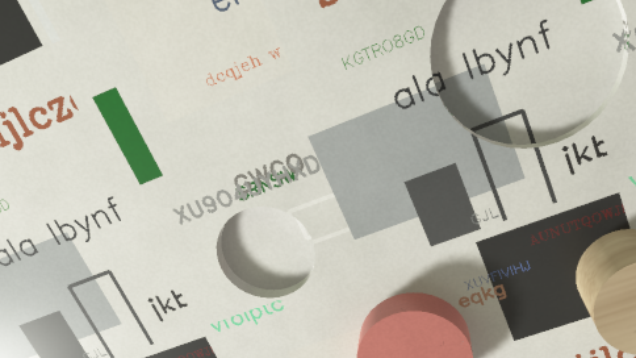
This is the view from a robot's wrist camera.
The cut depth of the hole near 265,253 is 0.5 cm.
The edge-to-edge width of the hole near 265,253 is 2.5 cm.
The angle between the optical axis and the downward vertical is 20 degrees.
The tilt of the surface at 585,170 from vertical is 90 degrees.
